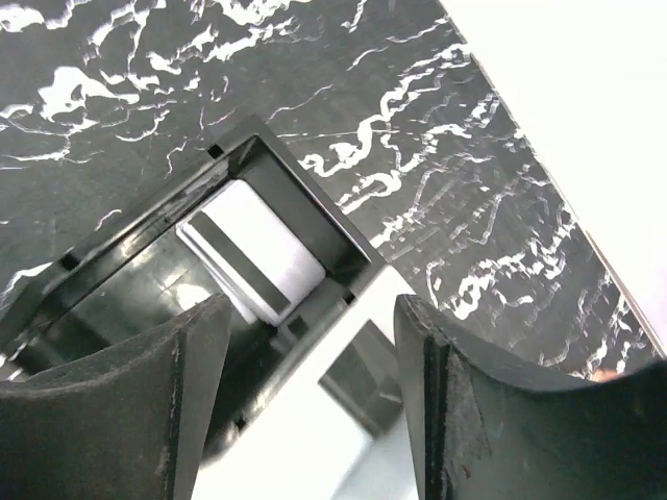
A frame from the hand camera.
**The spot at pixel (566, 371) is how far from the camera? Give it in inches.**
The spot at pixel (566, 371) sits about 16.2 inches away.

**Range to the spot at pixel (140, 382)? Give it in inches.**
Depth: 3.0 inches.

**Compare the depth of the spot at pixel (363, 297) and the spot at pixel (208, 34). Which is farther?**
I think the spot at pixel (208, 34).

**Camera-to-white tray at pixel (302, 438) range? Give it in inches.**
Roughly 11.4 inches from the viewpoint.

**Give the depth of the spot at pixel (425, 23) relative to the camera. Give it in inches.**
The depth is 15.8 inches.

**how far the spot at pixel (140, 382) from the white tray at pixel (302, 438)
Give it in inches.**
About 9.4 inches, straight-line.

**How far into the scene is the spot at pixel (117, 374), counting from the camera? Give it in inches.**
It's 2.9 inches away.

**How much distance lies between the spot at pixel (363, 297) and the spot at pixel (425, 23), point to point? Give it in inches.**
The distance is about 12.1 inches.

